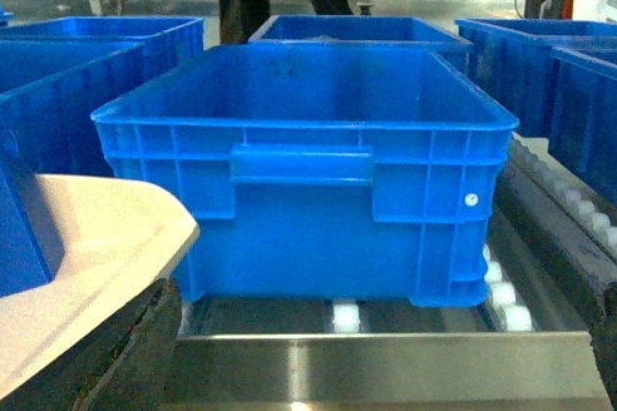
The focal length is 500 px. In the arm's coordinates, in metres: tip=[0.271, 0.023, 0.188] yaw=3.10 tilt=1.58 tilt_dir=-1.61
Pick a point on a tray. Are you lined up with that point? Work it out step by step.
Tray: pixel (42, 276)
Spot straight below the gripper: below the picture
Offset right in the picture ≈ -0.168 m
Offset up in the picture ≈ 0.130 m
Picture right, in the arm's axes = (cos(yaw), sin(yaw)) = (cos(3.10), sin(3.10)) = (-0.999, 0.042)
Picture up, in the arm's axes = (-sin(yaw), cos(yaw)) = (-0.042, -0.999)
Move = offset right * picture right + offset up * picture up = -0.168 * (-0.999, 0.042) + 0.130 * (-0.042, -0.999) = (0.162, -0.137) m
Target = tip + move = (0.271, 0.023) + (0.162, -0.137) = (0.433, -0.114) m
Length of the move = sqrt(0.162^2 + (-0.137)^2) = 0.212 m
Lined up (within 0.02 m)? 0.212 >= 0.02, so no
